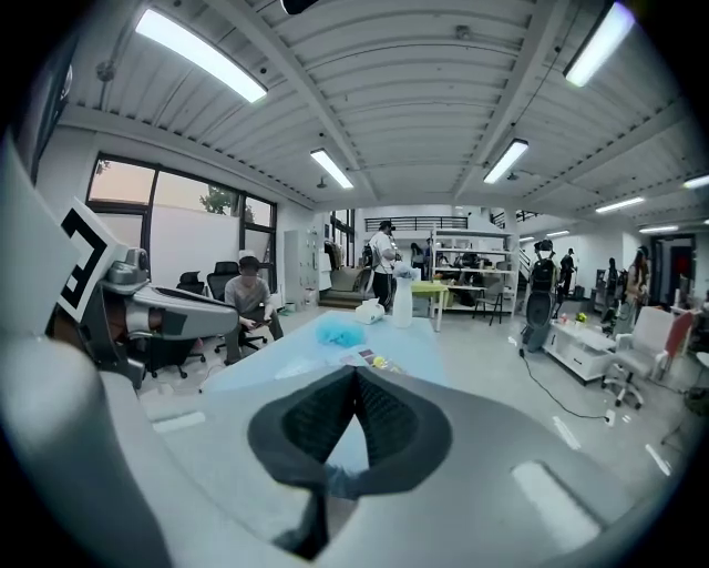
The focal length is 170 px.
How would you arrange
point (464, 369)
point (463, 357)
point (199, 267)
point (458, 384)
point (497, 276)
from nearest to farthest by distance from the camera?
point (458, 384) → point (464, 369) → point (463, 357) → point (199, 267) → point (497, 276)

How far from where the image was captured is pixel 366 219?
626.5 cm

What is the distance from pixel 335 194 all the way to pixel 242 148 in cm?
263.3

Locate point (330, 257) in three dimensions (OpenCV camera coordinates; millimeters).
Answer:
(-794, -829, 5300)

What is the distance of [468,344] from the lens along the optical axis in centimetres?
205.2

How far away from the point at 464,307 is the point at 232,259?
4.970 metres

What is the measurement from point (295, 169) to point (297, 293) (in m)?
2.631

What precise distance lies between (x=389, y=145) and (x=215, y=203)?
3.166 metres

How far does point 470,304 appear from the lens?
3.434m

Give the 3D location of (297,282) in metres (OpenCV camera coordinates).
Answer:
(-1.316, -0.031, 3.680)

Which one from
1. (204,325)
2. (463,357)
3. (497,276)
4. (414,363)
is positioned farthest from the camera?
(497,276)

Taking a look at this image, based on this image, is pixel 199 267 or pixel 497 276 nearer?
pixel 199 267

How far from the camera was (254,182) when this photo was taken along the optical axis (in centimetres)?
268.0

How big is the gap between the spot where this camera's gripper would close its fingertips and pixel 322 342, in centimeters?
54.9

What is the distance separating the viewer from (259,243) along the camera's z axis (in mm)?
3414

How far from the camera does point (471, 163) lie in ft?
6.911

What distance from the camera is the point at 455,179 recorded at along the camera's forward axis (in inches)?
113.83

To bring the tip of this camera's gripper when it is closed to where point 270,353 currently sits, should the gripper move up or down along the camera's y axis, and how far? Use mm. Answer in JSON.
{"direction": "down", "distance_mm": 184}

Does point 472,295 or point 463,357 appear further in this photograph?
point 472,295

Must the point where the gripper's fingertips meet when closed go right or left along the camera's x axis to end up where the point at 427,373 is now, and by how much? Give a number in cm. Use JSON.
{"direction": "right", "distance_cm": 20.9}

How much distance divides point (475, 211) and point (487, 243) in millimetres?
4463

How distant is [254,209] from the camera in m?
3.187

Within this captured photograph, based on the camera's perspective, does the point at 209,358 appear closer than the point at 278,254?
Yes

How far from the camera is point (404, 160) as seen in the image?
2.491m

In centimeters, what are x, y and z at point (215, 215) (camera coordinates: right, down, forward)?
(-255.1, -123.9, 239.7)

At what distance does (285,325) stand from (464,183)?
443.2 cm

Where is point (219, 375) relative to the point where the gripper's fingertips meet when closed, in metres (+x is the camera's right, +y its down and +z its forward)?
(-0.374, 0.205, 0.251)
